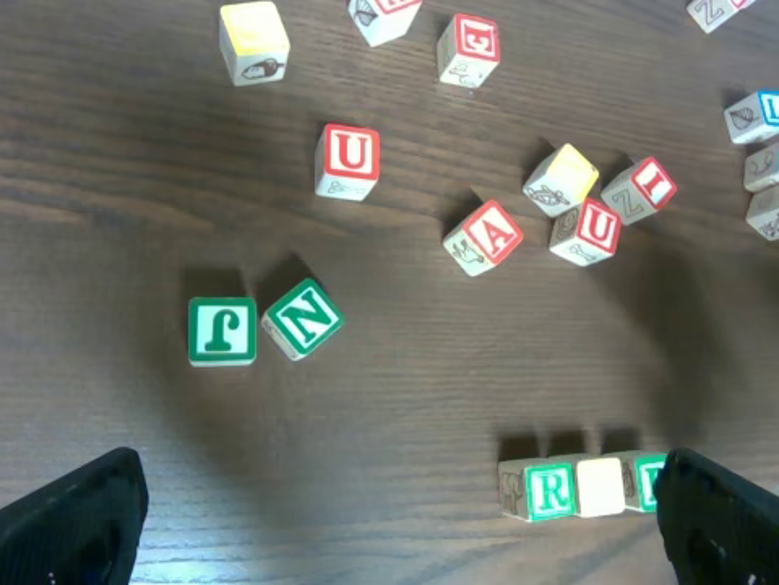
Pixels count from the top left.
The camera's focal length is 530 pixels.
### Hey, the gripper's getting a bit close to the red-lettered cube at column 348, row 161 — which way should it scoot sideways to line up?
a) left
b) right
a

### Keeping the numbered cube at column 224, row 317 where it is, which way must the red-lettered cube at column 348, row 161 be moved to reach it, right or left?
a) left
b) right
a

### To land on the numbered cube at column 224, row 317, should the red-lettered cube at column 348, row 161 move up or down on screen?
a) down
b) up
a

